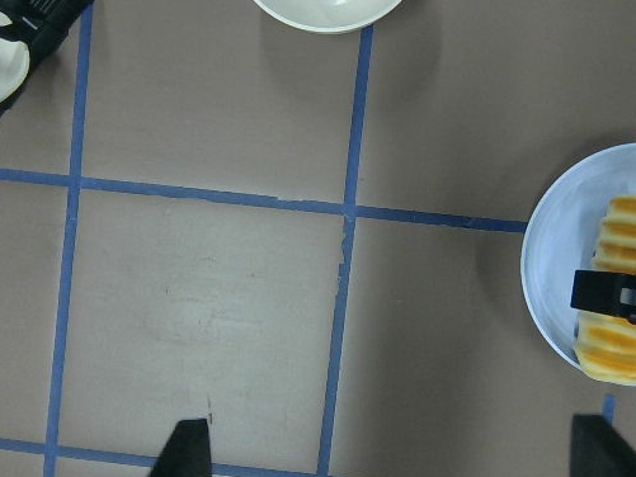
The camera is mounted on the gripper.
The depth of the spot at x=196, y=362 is 52.4 centimetres.
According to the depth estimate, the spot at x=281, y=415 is 52.4 centimetres from the camera.
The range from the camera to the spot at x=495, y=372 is 51.0 centimetres.
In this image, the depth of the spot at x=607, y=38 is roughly 48.2 centimetres.
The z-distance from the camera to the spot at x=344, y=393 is 51.9 centimetres.
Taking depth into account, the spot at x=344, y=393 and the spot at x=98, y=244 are 25.1 centimetres apart.
